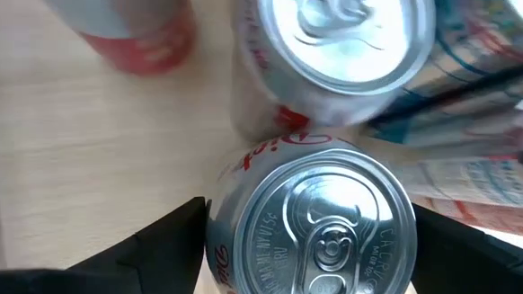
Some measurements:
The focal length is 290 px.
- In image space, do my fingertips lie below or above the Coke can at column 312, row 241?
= above
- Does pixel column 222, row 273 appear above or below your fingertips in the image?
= below
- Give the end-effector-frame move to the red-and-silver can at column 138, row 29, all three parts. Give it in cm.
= left 7.3; up 6.5; forward 4.4
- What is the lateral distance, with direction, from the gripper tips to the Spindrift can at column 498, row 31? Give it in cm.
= right 5.8
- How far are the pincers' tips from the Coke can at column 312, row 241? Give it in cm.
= 3.2
